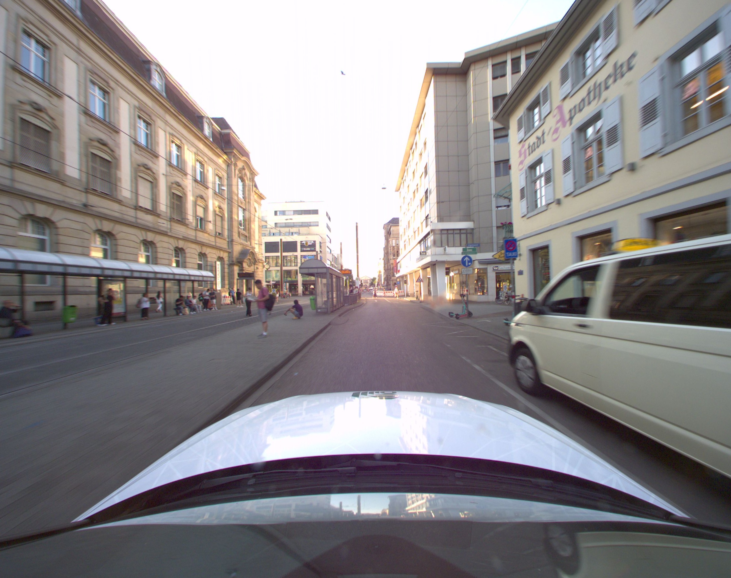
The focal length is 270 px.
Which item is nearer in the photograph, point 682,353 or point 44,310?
point 682,353

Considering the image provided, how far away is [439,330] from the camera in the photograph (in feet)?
33.5

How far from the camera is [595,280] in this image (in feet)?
9.63

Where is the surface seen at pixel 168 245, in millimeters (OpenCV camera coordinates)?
(-16950, -3456, 22953)

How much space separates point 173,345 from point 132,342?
1.79 meters

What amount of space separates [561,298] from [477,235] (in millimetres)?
25241

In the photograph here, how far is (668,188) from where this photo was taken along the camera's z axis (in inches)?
258

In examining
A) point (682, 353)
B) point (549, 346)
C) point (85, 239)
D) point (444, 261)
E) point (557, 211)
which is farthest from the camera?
point (444, 261)

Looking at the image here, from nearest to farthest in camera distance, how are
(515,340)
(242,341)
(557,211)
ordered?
(515,340) → (242,341) → (557,211)

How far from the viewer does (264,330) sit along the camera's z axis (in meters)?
8.15

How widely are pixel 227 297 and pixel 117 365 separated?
28221mm

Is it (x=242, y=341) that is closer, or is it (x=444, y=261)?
(x=242, y=341)

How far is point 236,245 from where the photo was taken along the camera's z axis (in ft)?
110

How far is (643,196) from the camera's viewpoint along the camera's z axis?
7.10 meters

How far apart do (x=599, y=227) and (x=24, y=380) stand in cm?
1404

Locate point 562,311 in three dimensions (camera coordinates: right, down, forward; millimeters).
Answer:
(2362, 297, 3372)

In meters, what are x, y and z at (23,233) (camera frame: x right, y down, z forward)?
(-17.45, -2.69, 13.74)

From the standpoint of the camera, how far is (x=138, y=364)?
5.10 m

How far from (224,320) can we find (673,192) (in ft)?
55.2

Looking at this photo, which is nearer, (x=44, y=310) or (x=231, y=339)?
(x=231, y=339)

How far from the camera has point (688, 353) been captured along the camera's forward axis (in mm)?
1982

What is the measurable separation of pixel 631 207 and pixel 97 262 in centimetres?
1907

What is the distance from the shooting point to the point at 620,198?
25.7 feet
